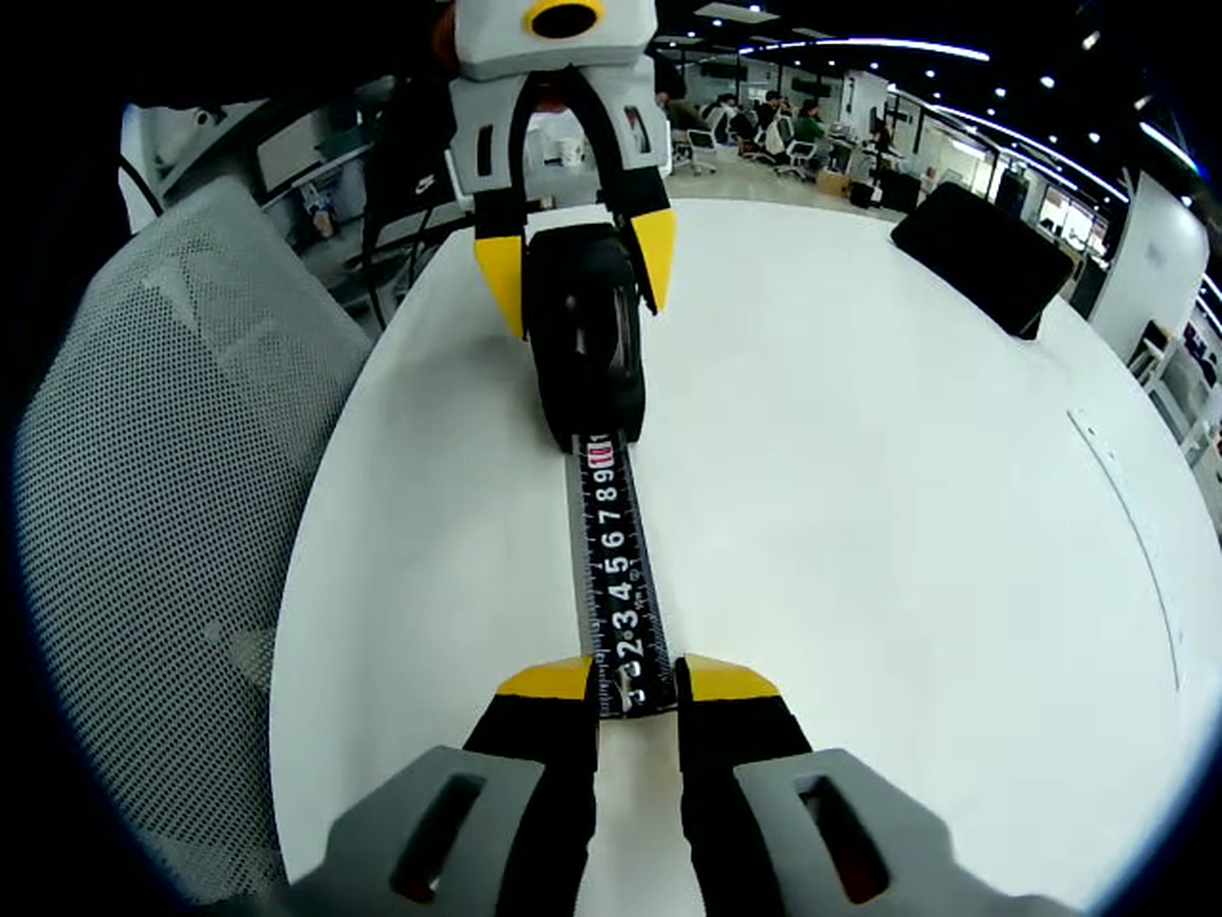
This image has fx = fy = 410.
Q1. is the tape measure over 0.4 inches wide
A. Yes
B. No
A1. A.

